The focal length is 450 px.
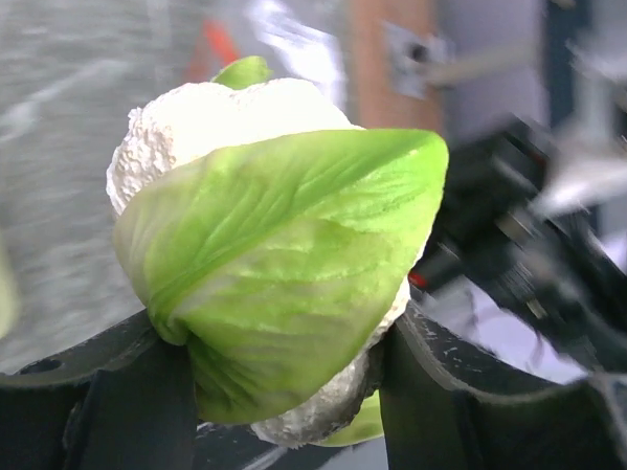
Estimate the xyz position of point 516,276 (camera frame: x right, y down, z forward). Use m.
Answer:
(0.103, 0.021, 0.229)

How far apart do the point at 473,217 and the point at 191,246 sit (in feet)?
0.554

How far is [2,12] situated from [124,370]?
1.103 ft

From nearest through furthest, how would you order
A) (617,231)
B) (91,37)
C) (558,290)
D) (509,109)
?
(558,290) → (91,37) → (617,231) → (509,109)

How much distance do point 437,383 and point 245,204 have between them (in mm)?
46

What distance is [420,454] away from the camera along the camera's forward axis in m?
0.082

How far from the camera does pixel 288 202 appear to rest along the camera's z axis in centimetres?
8.5

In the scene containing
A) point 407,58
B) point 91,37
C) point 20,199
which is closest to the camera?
point 20,199

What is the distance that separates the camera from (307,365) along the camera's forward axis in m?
0.093

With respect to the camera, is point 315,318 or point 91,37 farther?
point 91,37

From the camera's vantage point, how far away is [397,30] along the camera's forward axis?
2.141 feet

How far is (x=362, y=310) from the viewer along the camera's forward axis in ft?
0.297

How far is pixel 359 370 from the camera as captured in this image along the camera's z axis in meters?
0.110

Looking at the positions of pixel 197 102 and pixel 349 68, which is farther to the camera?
pixel 349 68

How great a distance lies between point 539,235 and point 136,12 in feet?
1.155

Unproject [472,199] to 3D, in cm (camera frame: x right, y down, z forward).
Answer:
(7.7, -1.7, 21.8)

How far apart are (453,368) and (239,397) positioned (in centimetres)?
4.8

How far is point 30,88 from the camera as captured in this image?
1.028 ft

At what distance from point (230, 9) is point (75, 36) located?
0.534ft

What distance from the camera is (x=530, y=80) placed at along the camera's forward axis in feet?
2.484

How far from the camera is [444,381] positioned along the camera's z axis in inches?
2.73

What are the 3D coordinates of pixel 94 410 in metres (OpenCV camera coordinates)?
(-0.031, 0.025, 0.064)

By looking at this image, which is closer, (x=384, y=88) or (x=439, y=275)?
(x=439, y=275)
